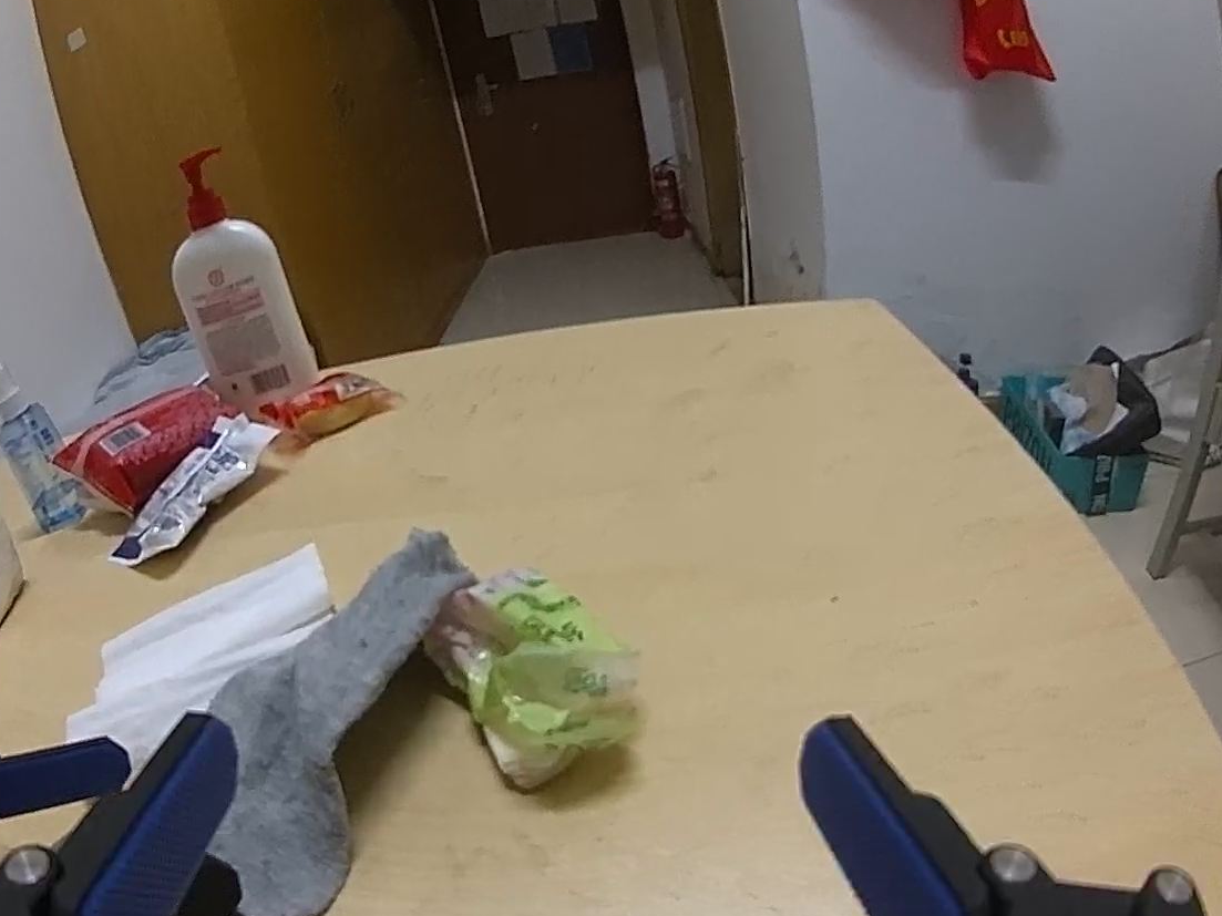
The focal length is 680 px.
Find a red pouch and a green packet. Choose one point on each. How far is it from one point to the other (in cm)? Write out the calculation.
Red pouch: at (124, 458), depth ≈ 36.5 cm
Green packet: at (543, 672), depth ≈ 18.1 cm
Offset in the image plane ≈ 26.0 cm
Depth offset = 36.5 - 18.1 = 18.4 cm
Total distance = √(offset in the image plane² + depth offset²) = √(26.0² + 18.4²) = 31.9 cm
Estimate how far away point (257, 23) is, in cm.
133.5
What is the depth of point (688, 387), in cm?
37.4
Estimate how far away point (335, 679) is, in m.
0.188
